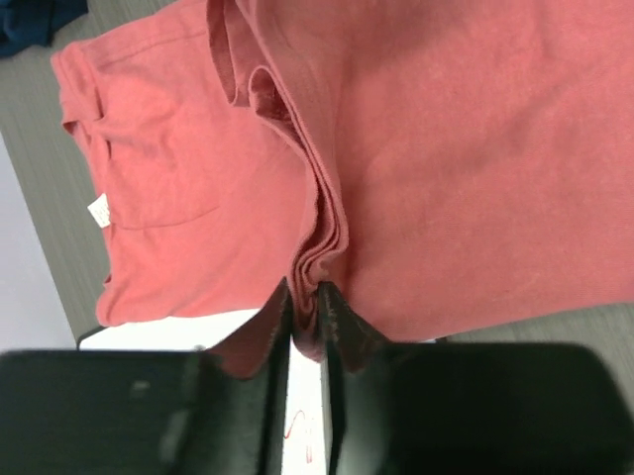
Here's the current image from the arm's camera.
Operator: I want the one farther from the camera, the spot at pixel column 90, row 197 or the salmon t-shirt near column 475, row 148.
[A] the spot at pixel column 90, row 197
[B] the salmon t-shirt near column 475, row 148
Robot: [A] the spot at pixel column 90, row 197
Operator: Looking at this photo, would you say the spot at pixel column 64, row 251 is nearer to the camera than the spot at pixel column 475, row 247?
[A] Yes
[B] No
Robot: [B] No
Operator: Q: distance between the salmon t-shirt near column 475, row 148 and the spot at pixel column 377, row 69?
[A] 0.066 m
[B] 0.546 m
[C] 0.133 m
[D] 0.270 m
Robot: [A] 0.066 m
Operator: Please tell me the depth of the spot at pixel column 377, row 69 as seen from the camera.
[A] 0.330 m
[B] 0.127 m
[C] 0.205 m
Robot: [C] 0.205 m
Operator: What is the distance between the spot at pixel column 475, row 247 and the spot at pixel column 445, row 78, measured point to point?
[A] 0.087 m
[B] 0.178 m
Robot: [A] 0.087 m
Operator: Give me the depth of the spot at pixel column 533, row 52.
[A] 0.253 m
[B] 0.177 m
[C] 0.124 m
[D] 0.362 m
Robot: [B] 0.177 m
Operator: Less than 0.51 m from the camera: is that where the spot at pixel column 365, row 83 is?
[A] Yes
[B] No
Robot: [A] Yes
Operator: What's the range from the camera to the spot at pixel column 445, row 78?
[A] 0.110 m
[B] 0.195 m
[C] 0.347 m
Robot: [B] 0.195 m
